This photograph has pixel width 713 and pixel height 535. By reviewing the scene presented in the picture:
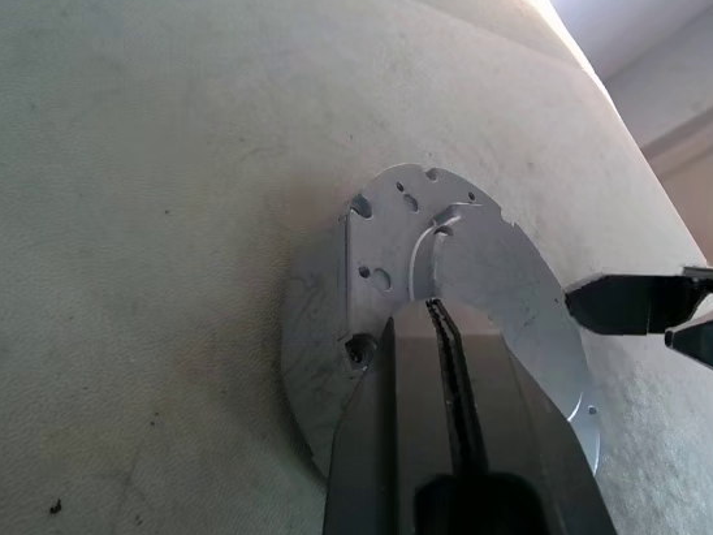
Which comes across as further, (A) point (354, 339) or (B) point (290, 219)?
(B) point (290, 219)

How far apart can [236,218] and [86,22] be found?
0.196 ft

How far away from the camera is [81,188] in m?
0.107

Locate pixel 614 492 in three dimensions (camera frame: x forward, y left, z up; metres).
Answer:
(0.193, -0.100, -0.087)

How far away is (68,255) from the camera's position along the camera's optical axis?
0.324 ft

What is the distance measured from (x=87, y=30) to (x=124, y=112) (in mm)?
24

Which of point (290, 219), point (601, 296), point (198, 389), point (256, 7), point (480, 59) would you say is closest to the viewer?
point (198, 389)

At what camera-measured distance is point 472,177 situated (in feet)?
0.754

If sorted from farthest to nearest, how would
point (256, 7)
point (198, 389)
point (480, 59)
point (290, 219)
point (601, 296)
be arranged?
point (480, 59), point (601, 296), point (256, 7), point (290, 219), point (198, 389)

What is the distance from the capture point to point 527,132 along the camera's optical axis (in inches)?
12.32

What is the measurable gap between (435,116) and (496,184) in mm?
44

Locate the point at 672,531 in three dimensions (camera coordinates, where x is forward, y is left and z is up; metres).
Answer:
(0.212, -0.135, -0.113)

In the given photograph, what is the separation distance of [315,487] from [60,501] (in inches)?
1.91

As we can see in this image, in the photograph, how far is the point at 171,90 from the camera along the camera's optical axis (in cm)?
13.4

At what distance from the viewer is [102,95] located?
120 millimetres

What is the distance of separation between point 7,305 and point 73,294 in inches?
0.42

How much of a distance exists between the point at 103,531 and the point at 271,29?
15.6 cm

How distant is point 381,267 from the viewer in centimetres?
11.7

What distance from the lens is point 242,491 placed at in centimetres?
10.0

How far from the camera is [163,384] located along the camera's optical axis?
0.100 meters

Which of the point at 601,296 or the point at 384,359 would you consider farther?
the point at 601,296

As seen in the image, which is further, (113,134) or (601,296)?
(601,296)

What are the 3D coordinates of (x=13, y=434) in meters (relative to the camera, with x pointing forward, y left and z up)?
(0.082, 0.054, -0.026)
